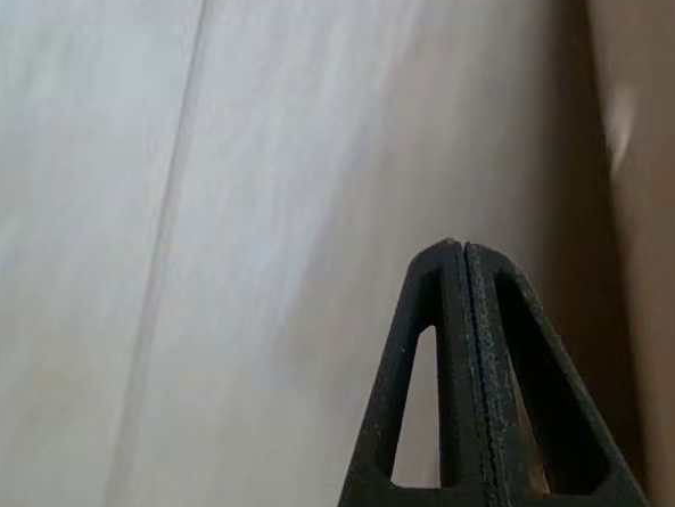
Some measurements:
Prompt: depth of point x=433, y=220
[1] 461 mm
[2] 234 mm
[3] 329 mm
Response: [2] 234 mm

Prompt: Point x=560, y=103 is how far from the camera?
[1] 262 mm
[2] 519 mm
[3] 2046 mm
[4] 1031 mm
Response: [1] 262 mm

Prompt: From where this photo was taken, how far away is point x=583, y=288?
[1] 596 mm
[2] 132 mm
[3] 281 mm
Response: [3] 281 mm

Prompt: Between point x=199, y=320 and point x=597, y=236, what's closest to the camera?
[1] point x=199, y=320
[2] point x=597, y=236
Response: [1] point x=199, y=320

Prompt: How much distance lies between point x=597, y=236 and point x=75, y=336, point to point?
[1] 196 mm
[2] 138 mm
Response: [1] 196 mm

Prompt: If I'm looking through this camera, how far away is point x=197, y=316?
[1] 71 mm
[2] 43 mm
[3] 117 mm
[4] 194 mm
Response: [4] 194 mm

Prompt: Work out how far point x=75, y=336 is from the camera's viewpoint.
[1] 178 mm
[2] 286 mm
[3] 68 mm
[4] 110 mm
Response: [1] 178 mm

